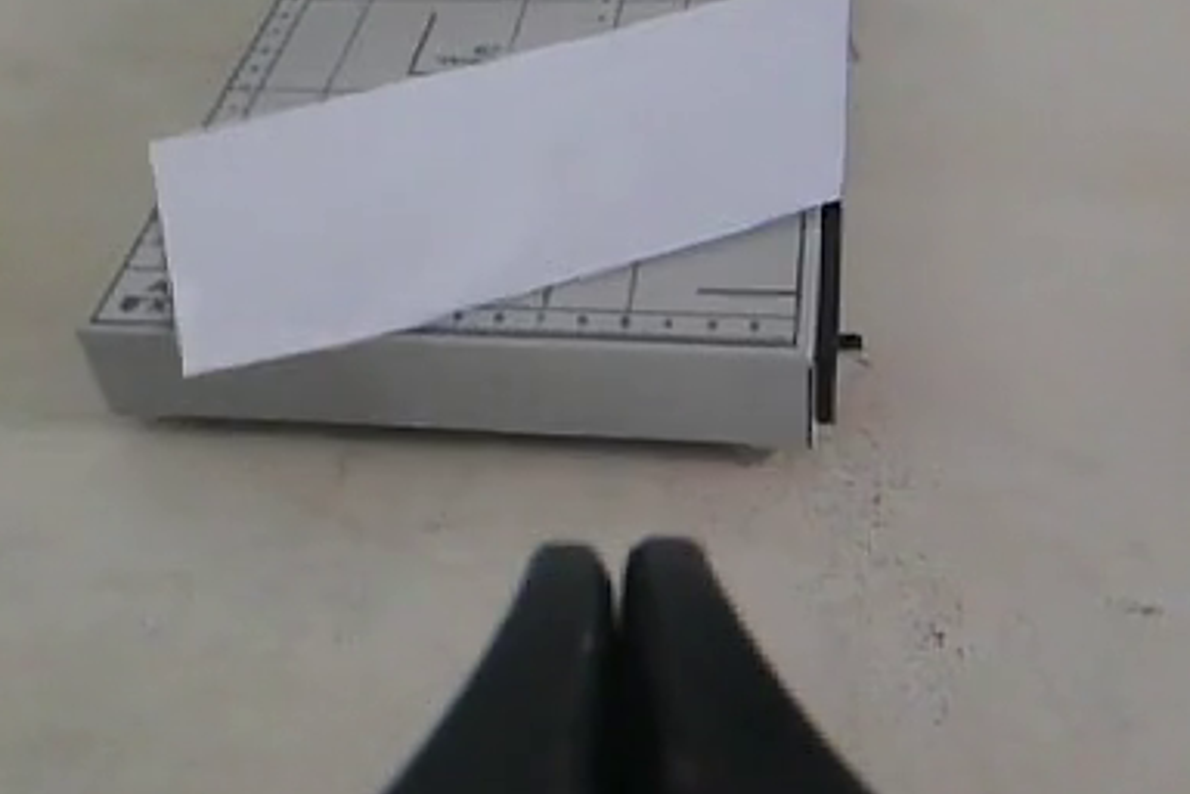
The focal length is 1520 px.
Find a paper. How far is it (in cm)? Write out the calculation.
Position in the image: (419, 200)
Endpoints: (167, 264), (843, 95)
Size in the image = sqrt((843 - 167)^2 + (264 - 95)^2) = 697 px
Actual size: about 18.1 cm
Depth = focal length * actual size / size in the image = 1520 * 18.1 / 697 = 39.5 cm
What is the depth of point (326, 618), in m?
0.343
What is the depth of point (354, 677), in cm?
33.0
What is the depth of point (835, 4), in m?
0.447
